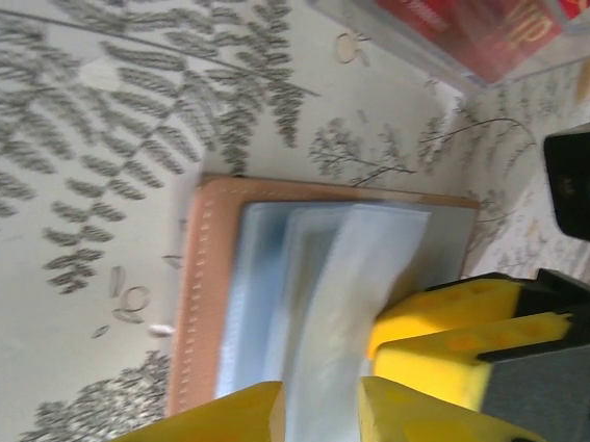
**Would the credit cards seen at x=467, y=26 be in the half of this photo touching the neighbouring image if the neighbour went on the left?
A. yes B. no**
B.

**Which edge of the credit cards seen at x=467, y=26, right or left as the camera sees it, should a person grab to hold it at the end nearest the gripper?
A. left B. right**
A.

